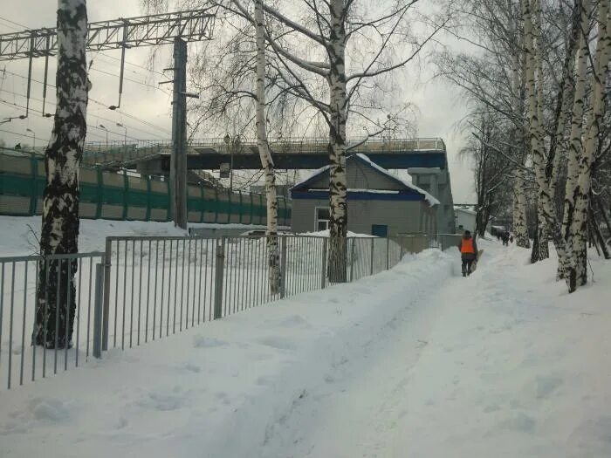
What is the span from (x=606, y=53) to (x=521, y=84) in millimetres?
12211

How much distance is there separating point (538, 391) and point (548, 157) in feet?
34.8

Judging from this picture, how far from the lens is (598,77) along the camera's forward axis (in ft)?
27.3

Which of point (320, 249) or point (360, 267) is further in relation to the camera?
point (360, 267)

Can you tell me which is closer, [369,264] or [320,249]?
[320,249]

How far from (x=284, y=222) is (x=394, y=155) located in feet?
48.3

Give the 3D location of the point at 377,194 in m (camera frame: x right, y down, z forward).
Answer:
(4.63, -2.24, 32.78)

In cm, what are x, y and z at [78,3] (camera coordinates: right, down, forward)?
(-220, -218, 494)

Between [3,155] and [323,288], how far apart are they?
17.3 metres

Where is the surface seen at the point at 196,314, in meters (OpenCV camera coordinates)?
(-1.45, 1.14, 6.79)

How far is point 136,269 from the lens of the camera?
5.23 metres

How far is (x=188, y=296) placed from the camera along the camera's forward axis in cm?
598

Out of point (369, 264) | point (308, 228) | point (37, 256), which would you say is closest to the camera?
point (37, 256)

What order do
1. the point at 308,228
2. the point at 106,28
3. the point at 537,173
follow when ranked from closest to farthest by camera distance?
1. the point at 537,173
2. the point at 106,28
3. the point at 308,228

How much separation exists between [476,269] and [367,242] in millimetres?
9576

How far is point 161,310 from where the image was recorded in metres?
5.46

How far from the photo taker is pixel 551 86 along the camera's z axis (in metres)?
18.2

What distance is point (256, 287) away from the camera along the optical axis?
794 centimetres

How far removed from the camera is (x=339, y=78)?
1207cm

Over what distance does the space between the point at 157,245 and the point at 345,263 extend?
6.60 metres

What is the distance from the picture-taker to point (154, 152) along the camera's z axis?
48.2 m

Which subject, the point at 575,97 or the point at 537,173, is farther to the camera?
the point at 537,173

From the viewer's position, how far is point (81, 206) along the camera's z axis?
25.7 m
